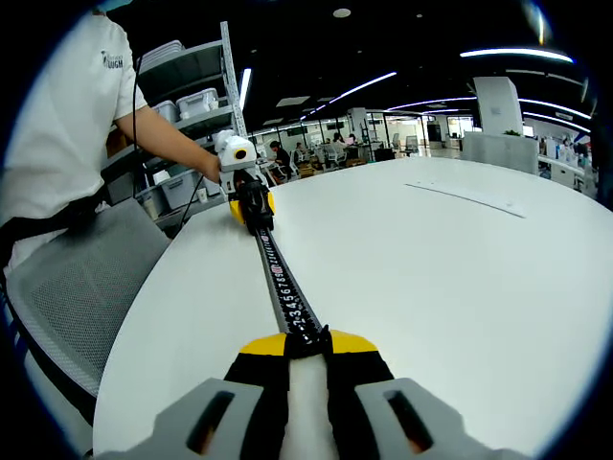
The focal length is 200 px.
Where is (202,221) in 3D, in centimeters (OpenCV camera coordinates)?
(-30.9, -4.3, 52.2)

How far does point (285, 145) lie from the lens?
5355 millimetres

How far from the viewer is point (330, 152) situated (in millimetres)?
5167

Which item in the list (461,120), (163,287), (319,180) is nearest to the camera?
(163,287)

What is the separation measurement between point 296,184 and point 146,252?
1.722ft

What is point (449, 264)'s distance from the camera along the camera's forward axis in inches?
6.23

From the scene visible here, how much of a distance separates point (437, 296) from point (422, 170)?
59.8 centimetres

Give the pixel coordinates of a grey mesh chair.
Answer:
(78, 278)

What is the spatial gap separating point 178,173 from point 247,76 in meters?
2.684

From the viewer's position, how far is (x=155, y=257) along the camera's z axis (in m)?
0.350

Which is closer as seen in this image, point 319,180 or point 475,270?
point 475,270

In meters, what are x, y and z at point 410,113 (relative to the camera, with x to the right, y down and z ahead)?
(3.075, -3.786, 4.815)

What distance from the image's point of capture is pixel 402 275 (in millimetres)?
165

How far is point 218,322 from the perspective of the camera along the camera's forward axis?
0.508ft

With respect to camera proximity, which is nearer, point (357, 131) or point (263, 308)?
point (263, 308)

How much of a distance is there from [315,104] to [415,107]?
10.136 ft

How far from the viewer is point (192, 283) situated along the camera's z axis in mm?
223

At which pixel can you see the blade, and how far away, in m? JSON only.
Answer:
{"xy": [284, 287], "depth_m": 0.169}

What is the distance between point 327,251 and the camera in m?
0.232
